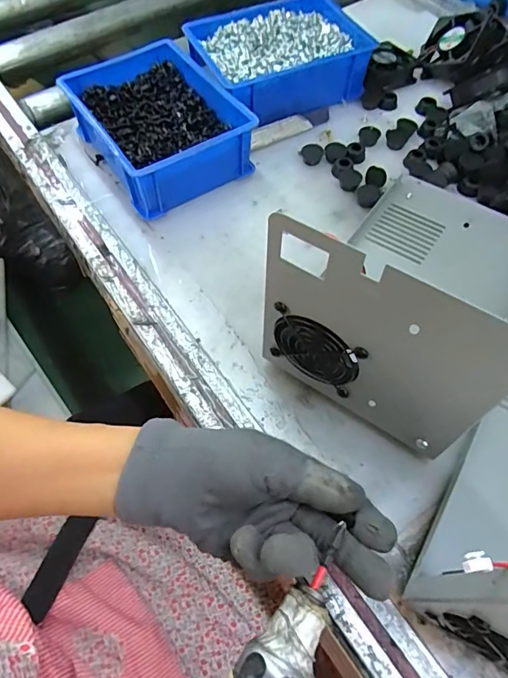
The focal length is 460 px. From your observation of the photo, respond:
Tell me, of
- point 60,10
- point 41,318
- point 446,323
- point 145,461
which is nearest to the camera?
point 446,323

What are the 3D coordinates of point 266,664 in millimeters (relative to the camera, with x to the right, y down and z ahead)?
(6, 154, 214)

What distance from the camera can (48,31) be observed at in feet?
2.330

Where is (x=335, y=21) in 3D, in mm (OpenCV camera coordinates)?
(101, -396, 593)

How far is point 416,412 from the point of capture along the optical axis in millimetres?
313

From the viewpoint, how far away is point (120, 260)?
46.0cm

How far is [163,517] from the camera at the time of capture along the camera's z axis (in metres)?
0.259

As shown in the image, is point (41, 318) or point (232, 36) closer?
point (232, 36)

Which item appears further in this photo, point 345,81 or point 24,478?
point 345,81

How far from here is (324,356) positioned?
0.327m

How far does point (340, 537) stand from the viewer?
0.819 feet

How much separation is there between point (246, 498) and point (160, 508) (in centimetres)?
4.9

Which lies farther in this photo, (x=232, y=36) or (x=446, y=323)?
(x=232, y=36)

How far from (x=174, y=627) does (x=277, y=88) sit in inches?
22.36

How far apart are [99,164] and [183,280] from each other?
201 millimetres

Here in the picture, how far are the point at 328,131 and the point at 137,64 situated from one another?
238mm

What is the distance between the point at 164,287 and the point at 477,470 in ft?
1.009

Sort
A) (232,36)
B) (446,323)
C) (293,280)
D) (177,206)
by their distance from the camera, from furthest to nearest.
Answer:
1. (232,36)
2. (177,206)
3. (293,280)
4. (446,323)

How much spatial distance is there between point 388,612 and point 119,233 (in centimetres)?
40.8

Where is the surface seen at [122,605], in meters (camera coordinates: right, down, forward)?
(-0.110, 0.222, 0.373)

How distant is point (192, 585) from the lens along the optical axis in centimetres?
40.3

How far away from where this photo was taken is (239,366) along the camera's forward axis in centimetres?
39.9

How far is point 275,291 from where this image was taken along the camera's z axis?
30.4cm
